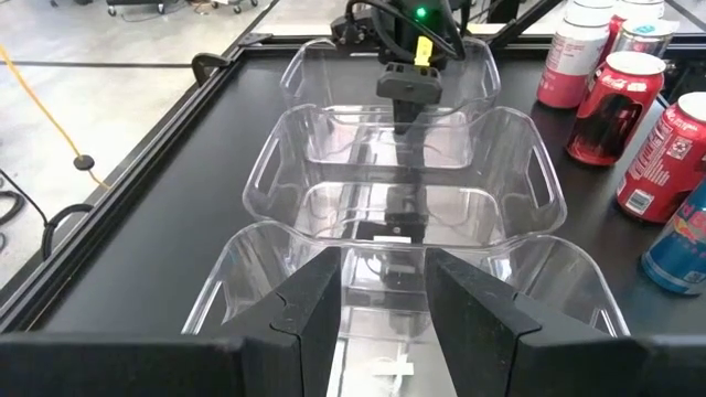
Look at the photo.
| estimated depth of the point at [128, 51] (centimeters) | 319 |
| closer one (the point at [231, 76], the point at [151, 128]) | point at [231, 76] |
| the point at [397, 227] z-depth (centimeters) | 39 |
| estimated depth of the point at [182, 154] (centimeters) | 52 |
| the point at [98, 107] distance from the point at [182, 154] (centimeters) | 261 |
| which farther the point at [368, 244] vs the point at [98, 107] | point at [98, 107] |
